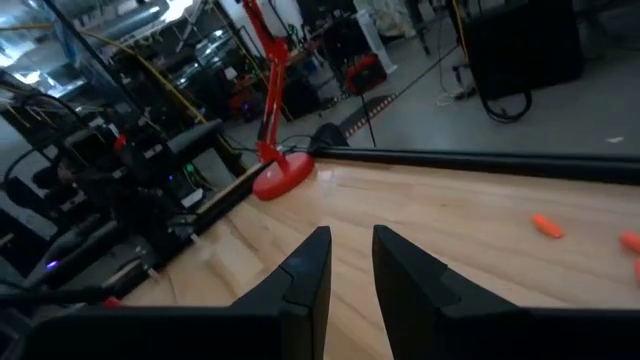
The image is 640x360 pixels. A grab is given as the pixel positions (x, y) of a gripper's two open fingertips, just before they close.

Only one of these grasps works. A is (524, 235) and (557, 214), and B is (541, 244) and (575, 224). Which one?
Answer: A

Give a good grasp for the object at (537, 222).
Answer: [[529, 237], [561, 217]]

